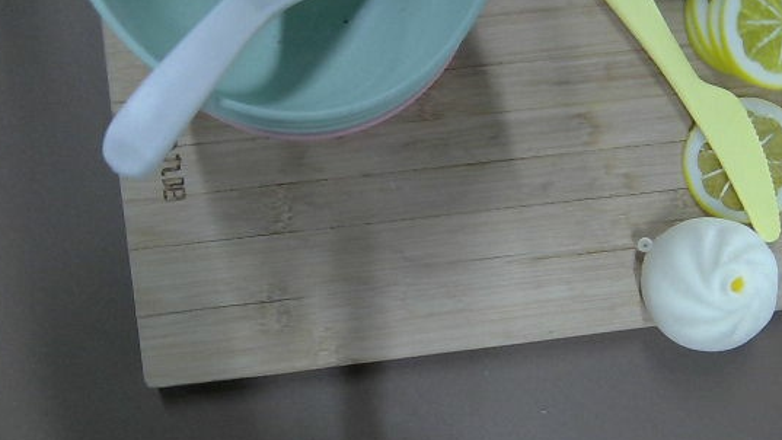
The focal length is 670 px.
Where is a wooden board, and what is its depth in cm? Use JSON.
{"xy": [481, 220], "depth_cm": 31.8}
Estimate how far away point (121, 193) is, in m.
0.31
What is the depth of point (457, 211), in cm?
31.8
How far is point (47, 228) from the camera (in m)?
0.32
